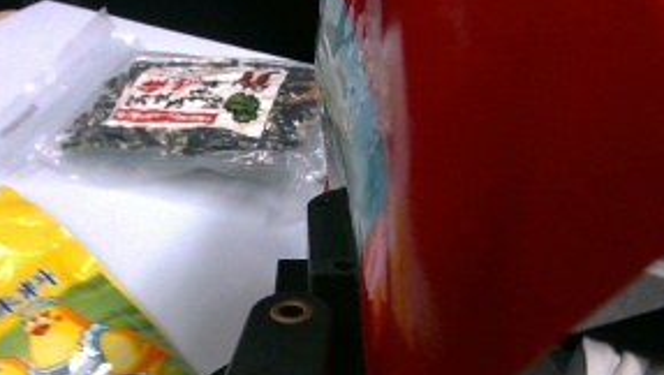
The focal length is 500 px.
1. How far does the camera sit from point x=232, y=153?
32.7cm.
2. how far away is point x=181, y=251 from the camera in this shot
29.7cm.
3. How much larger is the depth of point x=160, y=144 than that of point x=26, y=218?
5.7cm.
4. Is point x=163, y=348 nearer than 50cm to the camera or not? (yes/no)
Yes.
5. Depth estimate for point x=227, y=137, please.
33.5cm.
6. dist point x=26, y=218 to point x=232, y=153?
12.8cm.
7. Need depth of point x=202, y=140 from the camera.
33.4cm.
